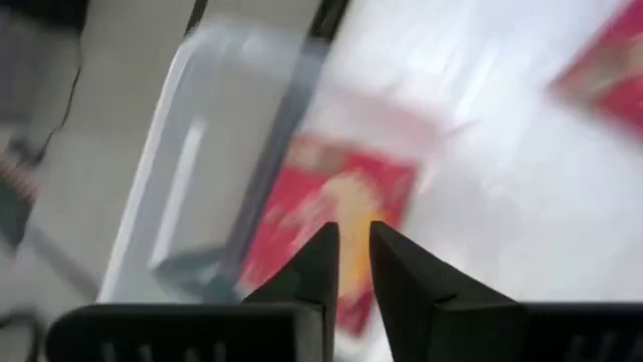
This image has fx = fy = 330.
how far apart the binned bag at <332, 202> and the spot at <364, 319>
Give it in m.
0.106 metres
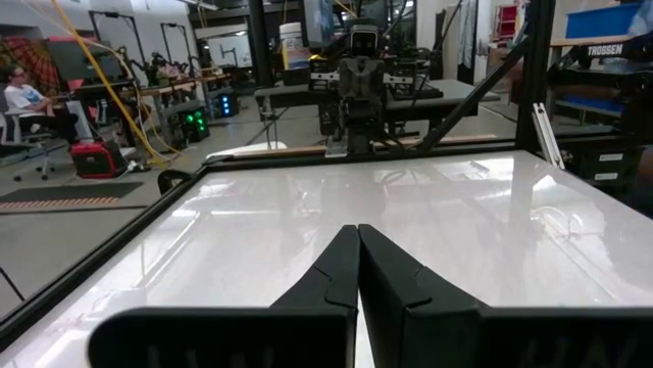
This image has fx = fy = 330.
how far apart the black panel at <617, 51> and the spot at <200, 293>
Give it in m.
0.926 metres
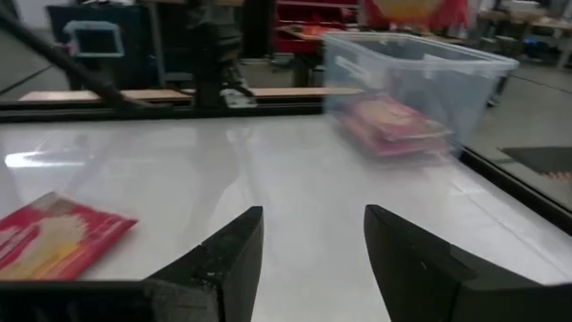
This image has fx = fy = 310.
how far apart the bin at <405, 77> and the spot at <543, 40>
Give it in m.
6.336 metres
